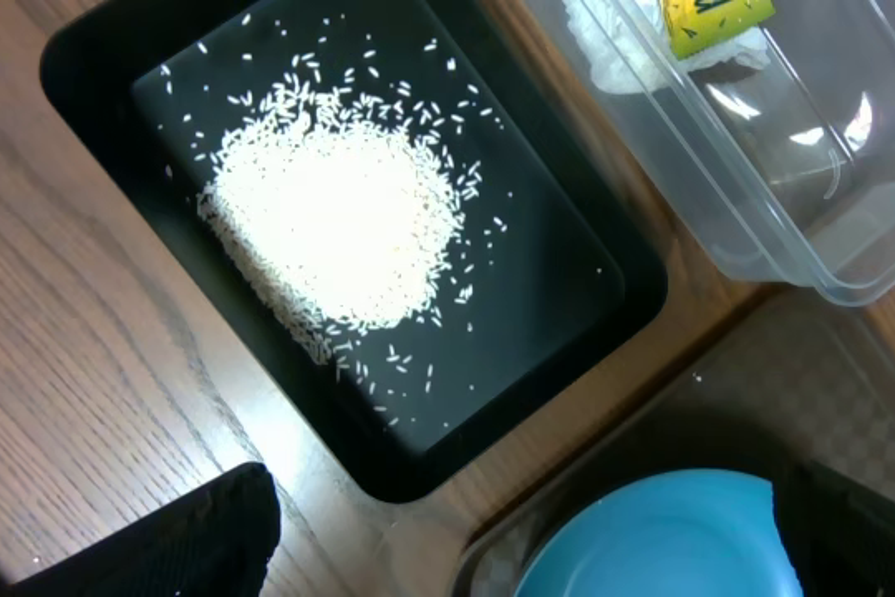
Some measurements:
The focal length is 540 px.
Prompt: Could you tell me how far to the left or right the yellow-green wrapper is from the fingers? Use centimeters.
Response: right by 9.5

Prompt: Which way is the black tray at (572, 287) from the gripper, left or right?
Response: right

Prompt: which way in the cam pic up or down so the jaws face the yellow-green wrapper
Response: up

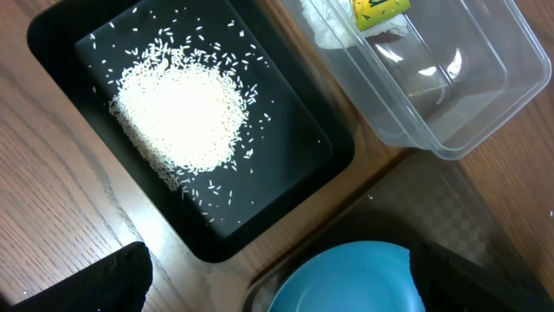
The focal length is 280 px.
Prompt: Could you tell me how far to the left or right the black tray at (305, 148) is from the fingers? Use centimeters.
Response: right by 2.8

Prompt: Which way is the yellow-green wrapper from the gripper, left or right?
Response: right

Prompt: which way in the cam pic up or down so the jaws face the yellow-green wrapper
Response: up

